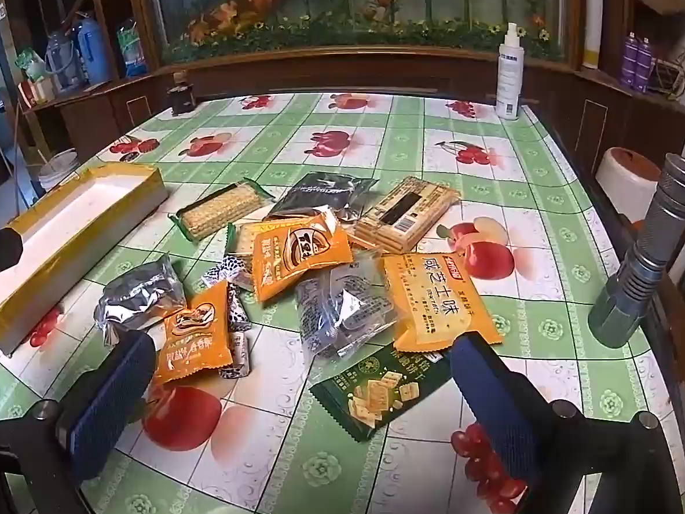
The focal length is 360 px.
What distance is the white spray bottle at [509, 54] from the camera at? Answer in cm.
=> 47.1
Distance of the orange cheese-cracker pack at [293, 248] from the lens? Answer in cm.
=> 28.7
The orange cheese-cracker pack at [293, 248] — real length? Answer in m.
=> 0.081
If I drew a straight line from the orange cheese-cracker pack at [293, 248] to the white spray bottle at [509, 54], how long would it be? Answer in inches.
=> 19.9
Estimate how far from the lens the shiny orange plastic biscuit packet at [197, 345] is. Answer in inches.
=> 9.0
